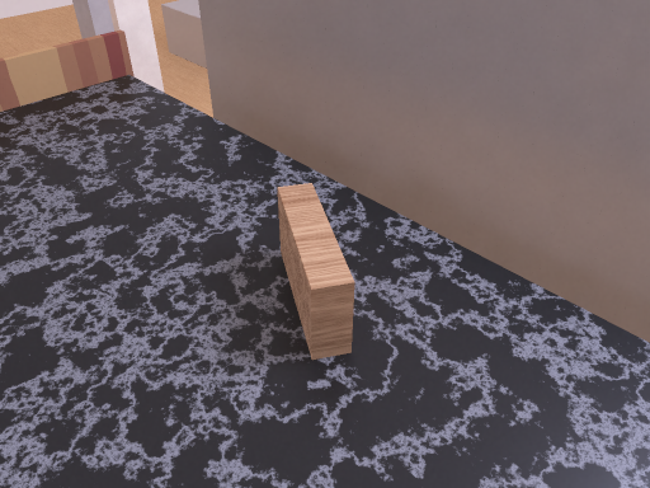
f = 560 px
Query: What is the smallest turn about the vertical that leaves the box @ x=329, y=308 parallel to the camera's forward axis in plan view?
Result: 14°
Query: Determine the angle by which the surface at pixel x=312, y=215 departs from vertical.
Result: 90°
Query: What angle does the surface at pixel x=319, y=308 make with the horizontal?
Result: 90°
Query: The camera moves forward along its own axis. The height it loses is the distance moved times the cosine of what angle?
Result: 52°
